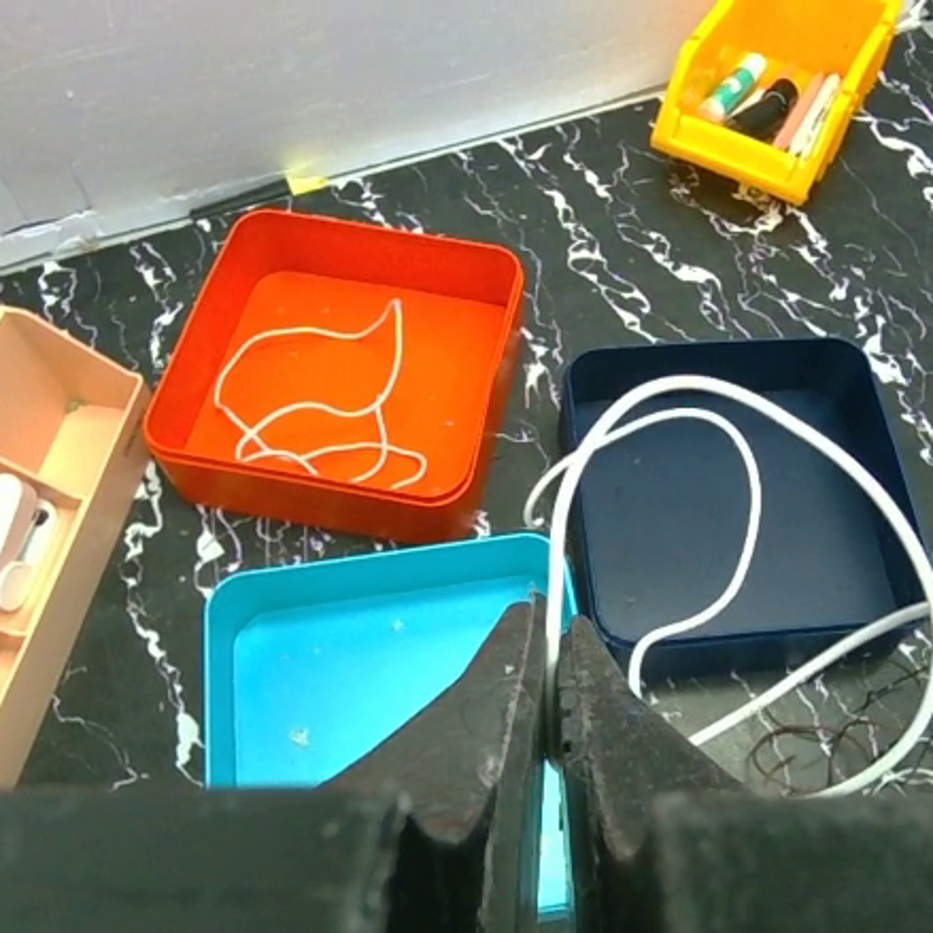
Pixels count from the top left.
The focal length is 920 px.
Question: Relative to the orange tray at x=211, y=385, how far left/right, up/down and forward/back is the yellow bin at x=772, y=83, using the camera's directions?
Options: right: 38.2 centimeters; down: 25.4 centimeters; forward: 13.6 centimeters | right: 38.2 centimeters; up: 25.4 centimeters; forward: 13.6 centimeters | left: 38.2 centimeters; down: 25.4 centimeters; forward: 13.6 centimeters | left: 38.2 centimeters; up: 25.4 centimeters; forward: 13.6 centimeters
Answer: right: 38.2 centimeters; up: 25.4 centimeters; forward: 13.6 centimeters

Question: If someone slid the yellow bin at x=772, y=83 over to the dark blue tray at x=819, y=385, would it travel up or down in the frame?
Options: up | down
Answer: down

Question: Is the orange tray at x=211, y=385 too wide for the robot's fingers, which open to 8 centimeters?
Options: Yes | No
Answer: Yes

